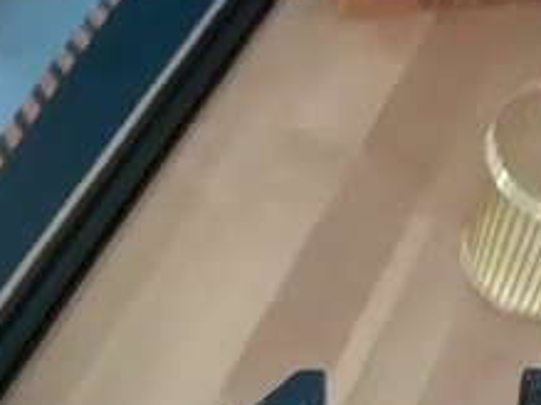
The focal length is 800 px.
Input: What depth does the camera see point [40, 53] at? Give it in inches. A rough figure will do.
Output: 68 inches
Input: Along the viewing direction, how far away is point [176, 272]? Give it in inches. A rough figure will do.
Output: 18 inches
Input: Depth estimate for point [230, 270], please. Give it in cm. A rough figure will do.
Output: 45 centimeters
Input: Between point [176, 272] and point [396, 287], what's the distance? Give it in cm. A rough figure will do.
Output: 12 centimeters
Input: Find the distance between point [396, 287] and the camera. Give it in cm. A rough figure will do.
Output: 43 centimeters
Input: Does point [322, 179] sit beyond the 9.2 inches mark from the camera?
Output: yes
